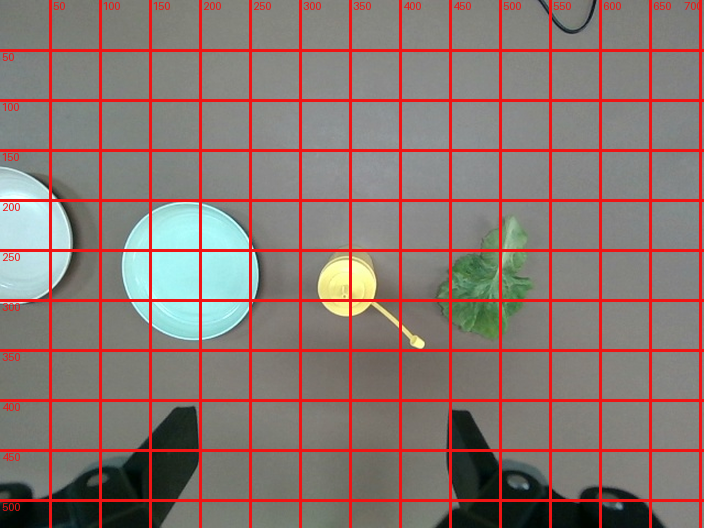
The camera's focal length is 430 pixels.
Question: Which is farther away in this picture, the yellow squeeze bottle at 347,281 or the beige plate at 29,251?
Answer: The beige plate.

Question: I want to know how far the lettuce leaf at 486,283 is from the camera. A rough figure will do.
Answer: 59 centimetres.

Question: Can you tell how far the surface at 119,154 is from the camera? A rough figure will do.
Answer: 61 centimetres.

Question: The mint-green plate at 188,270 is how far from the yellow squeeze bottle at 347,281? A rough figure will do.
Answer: 29 centimetres.

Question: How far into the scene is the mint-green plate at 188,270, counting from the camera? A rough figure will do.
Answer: 62 centimetres.

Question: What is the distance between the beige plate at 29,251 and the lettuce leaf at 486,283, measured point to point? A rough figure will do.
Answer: 66 centimetres.

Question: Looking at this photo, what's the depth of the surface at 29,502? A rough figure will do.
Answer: 10 centimetres.

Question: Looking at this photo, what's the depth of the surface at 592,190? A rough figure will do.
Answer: 58 centimetres.

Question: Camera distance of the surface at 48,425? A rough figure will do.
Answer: 67 centimetres.

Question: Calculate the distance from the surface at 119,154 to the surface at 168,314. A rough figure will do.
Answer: 24 centimetres.

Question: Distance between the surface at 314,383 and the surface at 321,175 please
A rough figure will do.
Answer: 31 centimetres.

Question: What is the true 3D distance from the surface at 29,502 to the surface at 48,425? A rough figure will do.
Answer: 72 centimetres.

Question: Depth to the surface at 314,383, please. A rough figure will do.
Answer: 64 centimetres.

